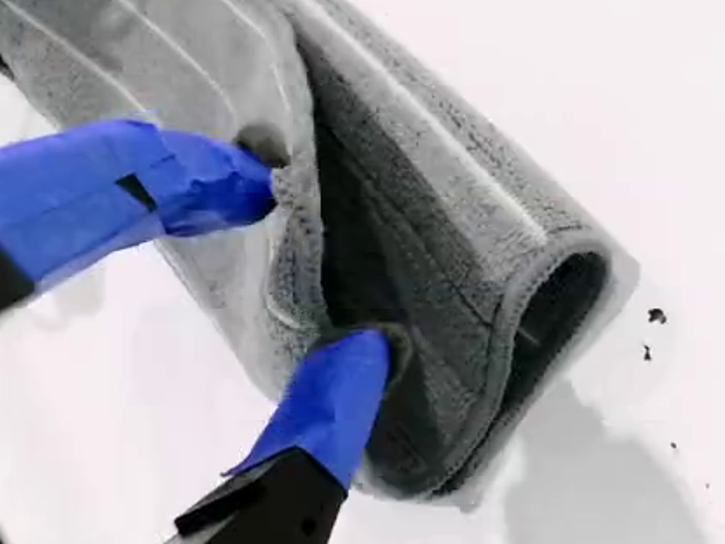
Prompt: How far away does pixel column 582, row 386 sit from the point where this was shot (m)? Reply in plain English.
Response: Pixel column 582, row 386 has a depth from the camera of 0.186 meters.

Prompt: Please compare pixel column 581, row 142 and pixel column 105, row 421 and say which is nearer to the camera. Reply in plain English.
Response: Between pixel column 581, row 142 and pixel column 105, row 421, the one more in the foreground is pixel column 581, row 142.

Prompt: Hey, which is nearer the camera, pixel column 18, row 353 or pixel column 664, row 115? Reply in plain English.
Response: In this photo, of pixel column 18, row 353 and pixel column 664, row 115, the one closer to the camera is pixel column 664, row 115.

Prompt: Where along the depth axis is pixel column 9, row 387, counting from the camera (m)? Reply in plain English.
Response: From the lens, pixel column 9, row 387 is about 0.380 meters away.

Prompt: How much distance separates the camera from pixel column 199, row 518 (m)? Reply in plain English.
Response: The distance between the lens and pixel column 199, row 518 is 0.093 meters.

